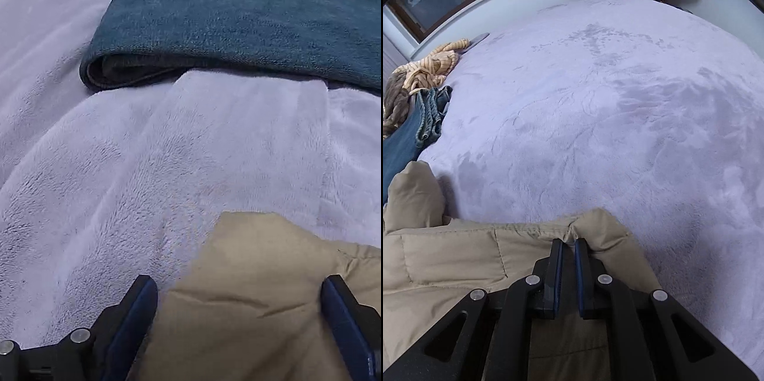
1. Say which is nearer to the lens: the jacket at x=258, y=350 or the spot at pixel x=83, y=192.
The jacket at x=258, y=350.
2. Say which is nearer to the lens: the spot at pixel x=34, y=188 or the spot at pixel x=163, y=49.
The spot at pixel x=34, y=188.
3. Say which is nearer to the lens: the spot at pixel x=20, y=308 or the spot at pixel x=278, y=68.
The spot at pixel x=20, y=308.
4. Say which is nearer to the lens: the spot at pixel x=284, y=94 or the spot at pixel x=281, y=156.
The spot at pixel x=281, y=156.
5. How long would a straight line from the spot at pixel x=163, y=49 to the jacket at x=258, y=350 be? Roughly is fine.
Looks like 7 inches.
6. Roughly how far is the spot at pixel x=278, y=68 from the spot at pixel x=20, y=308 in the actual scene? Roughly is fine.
approx 8 inches
